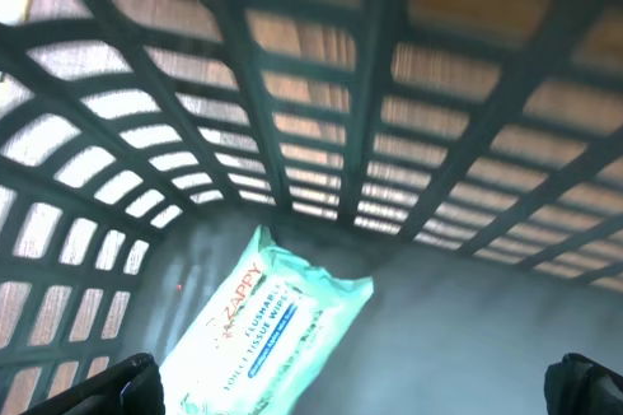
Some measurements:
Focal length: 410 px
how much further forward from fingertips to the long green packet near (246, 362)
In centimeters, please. 9.1 cm
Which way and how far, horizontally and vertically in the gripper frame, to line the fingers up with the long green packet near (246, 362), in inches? left: 2.3 in and down: 3.3 in
